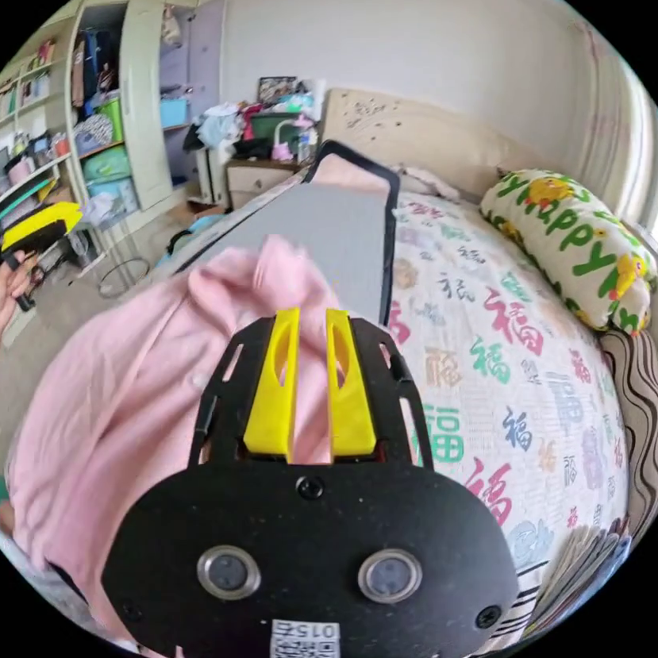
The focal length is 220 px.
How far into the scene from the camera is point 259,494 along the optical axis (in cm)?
4.3

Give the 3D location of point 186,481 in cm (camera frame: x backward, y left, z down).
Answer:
(-4.3, 3.6, 4.0)

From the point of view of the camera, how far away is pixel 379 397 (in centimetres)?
7.5

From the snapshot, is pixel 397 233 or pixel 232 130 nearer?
pixel 397 233

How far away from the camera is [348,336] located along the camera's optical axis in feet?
0.327

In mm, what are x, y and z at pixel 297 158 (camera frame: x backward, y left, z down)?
(-1353, 222, -1265)

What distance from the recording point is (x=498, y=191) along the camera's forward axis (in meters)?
0.956

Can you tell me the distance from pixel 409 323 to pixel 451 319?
0.119 metres

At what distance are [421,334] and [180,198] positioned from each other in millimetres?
2716

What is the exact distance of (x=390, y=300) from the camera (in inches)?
19.84

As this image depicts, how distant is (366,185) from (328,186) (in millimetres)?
248

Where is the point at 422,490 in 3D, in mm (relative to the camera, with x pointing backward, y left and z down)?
(-45, -24, 40)

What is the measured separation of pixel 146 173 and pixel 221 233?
6.174 ft

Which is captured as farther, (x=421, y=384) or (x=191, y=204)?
(x=191, y=204)

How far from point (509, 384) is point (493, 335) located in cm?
13.5

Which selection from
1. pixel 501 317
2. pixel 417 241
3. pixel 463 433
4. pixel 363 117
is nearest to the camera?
pixel 463 433

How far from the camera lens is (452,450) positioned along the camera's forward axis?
30.0 cm

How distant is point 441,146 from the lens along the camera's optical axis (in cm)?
123.3

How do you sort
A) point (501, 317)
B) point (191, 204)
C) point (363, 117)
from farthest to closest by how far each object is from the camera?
point (191, 204), point (363, 117), point (501, 317)

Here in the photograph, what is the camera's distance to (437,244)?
0.759 meters

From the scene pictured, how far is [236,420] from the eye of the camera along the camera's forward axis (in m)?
0.065

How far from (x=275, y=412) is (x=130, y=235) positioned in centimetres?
249.9
